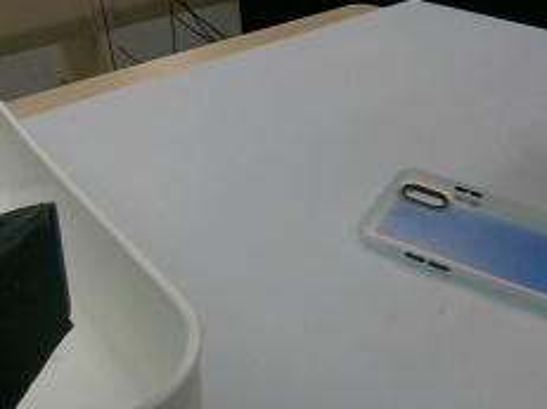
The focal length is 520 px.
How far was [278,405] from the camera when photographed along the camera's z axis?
0.674 feet

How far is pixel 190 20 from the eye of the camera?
1.81 metres

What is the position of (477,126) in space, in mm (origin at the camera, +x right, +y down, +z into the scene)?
(161, -62, 401)

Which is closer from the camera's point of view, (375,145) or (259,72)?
(375,145)

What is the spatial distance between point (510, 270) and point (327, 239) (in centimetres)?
9.7

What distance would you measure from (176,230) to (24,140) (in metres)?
0.12

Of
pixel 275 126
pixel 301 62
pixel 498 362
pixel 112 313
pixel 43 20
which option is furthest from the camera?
pixel 43 20

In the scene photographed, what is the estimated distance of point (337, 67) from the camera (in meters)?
0.51

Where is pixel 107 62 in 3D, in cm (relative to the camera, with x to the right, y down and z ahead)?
(-56.1, -48.3, 171.5)

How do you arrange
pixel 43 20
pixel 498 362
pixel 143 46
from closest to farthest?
pixel 498 362 < pixel 43 20 < pixel 143 46

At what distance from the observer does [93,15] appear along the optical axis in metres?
1.62

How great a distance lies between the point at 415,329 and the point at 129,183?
20.4cm

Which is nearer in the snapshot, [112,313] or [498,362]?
[112,313]

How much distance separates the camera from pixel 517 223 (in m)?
0.30

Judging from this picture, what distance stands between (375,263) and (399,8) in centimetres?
51.9

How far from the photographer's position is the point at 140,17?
170.4cm

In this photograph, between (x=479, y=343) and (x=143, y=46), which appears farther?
(x=143, y=46)

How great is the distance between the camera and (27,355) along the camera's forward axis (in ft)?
0.26

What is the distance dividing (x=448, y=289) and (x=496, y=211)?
0.261 ft

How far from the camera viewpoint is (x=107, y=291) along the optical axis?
0.19 m

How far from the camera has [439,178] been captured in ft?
1.11

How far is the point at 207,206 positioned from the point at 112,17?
1544 mm

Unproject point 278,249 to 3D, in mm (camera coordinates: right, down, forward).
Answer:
(3, 24, 284)
